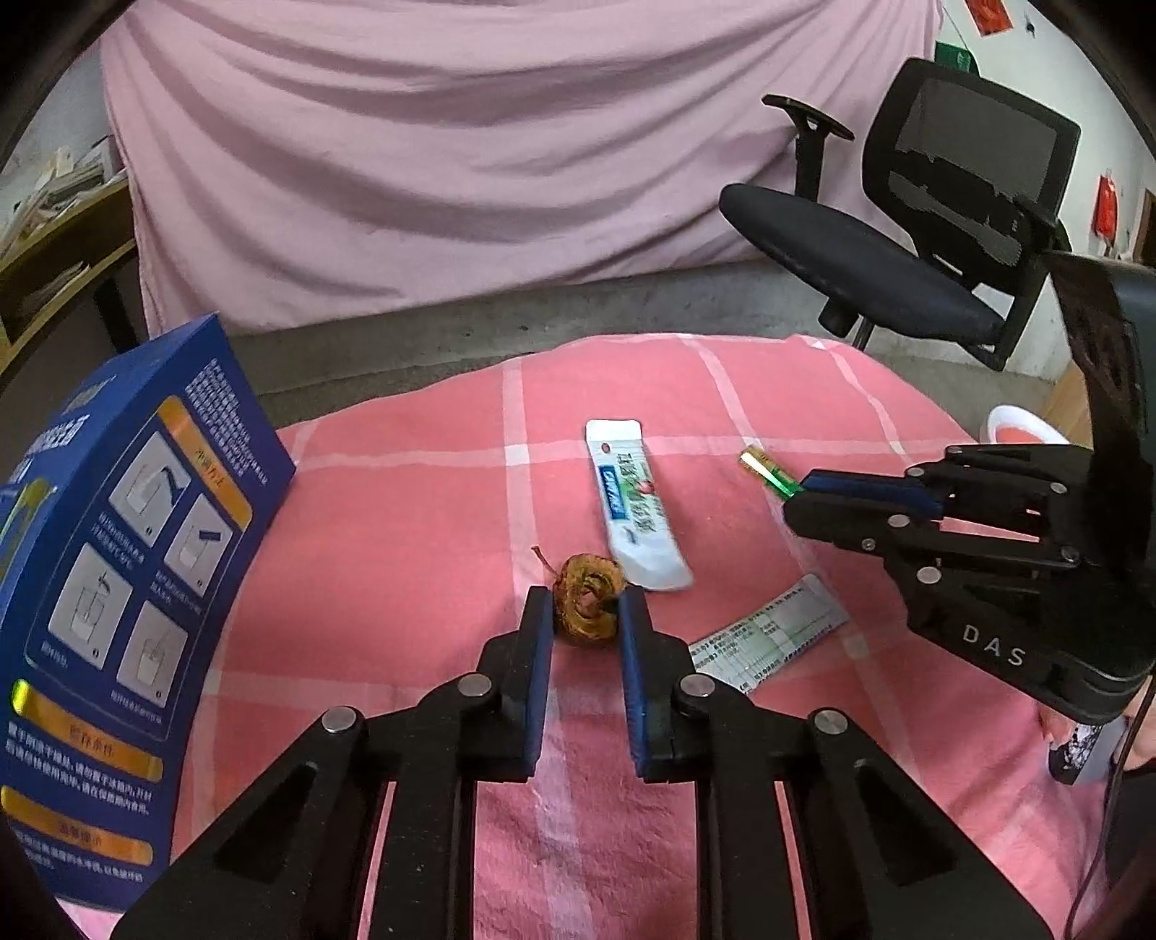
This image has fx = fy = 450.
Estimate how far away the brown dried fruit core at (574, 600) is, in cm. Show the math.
Real span ~ 2.5 cm
Edges: (570, 637), (581, 554)
Apparent span = sqrt((581 - 570)**2 + (637 - 554)**2) = 84 px
Depth = focal length * real span / apparent span = 450 * 2.5 / 84 = 13.4 cm
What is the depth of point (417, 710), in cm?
6.8
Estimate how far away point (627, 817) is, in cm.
8.7
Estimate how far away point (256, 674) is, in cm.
9.9
